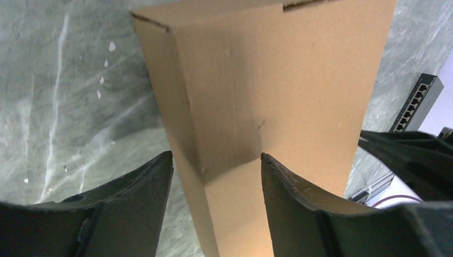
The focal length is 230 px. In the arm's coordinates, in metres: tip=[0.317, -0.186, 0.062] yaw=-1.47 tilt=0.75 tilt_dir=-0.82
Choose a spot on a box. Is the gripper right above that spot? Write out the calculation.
Box: at (263, 65)
Where the gripper would land: (216, 157)
Gap right in the image ≈ 0.022 m
Gap up in the image ≈ 0.058 m
Image right, in the arm's axes = (cos(yaw), sin(yaw)) = (cos(-1.47), sin(-1.47)) = (0.101, -0.995)
Image up, in the arm's axes = (-sin(yaw), cos(yaw)) = (0.995, 0.101)
Move = gap right · image right + gap up · image up = 0.022 · (0.101, -0.995) + 0.058 · (0.995, 0.101) = (0.060, -0.016) m
Target = tip + move = (0.317, -0.186) + (0.060, -0.016) = (0.377, -0.202) m
Length of the move = √(0.060² + (-0.016)²) = 0.062 m
Lined up (within 0.02 m)? 0.062 ≥ 0.02, so no
